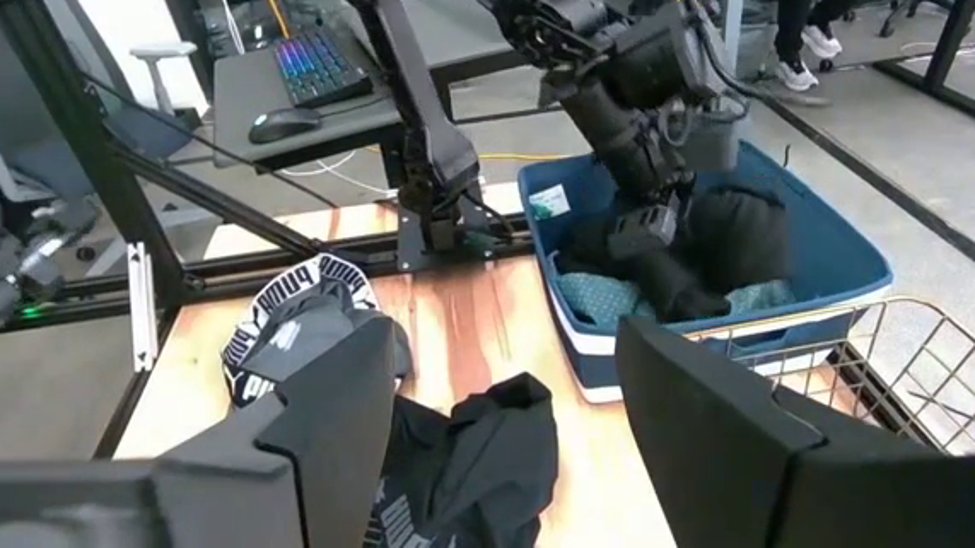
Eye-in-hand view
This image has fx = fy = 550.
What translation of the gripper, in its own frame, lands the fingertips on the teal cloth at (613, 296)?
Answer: right 13.6 centimetres / down 18.3 centimetres / forward 38.8 centimetres
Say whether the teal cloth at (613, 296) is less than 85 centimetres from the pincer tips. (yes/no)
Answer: yes
